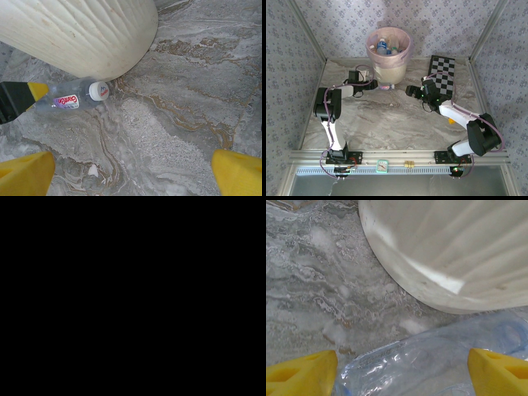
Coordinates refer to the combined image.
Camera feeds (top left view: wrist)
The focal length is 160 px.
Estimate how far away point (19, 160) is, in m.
0.079
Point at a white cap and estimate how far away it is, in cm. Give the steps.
Pixel: (99, 90)
Edges: (89, 91), (109, 91)
Span in the image = 109 − 89 = 20 px
True span ≈ 3.4 cm
Depth = focal length × true span ÷ span in the image = 160 × 3.4 ÷ 20 = 27.2 cm
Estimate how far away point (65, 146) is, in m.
0.307
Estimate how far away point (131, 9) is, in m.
0.216
